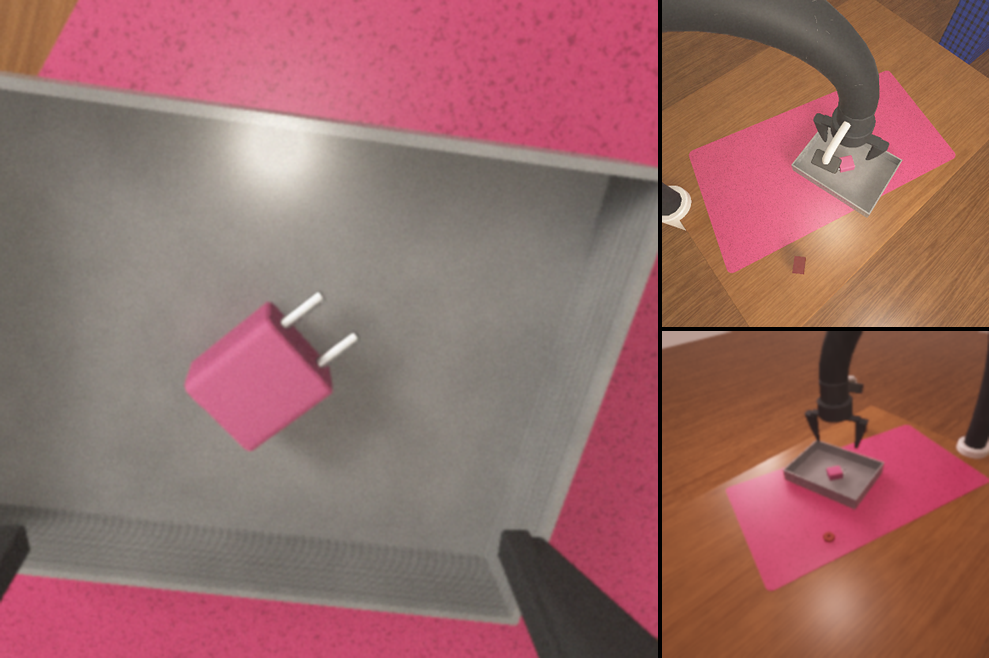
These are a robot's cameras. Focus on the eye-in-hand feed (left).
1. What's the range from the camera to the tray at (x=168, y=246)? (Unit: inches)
about 7.9 inches
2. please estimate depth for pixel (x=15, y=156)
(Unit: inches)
about 7.4 inches
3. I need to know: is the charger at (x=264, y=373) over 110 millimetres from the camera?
yes
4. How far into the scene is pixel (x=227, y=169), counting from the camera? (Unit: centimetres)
about 19.4 centimetres
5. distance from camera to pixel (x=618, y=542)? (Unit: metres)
about 0.266 metres
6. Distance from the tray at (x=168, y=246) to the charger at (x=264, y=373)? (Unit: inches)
about 2.1 inches
